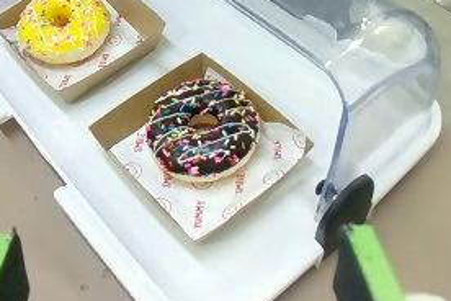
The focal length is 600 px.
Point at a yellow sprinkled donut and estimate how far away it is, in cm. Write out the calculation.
Position in the image: (64, 23)
Endpoints: (18, 26), (110, 26)
Span in the image = 110 - 18 = 92 px
Real span: about 9.1 cm
Distance = focal length * real span / span in the image = 600 * 9.1 / 92 = 59.3 cm
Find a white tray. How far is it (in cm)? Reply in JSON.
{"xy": [198, 292], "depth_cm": 39.8}
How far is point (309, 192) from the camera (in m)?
0.43
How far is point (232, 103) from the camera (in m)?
0.47
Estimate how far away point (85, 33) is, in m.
0.55
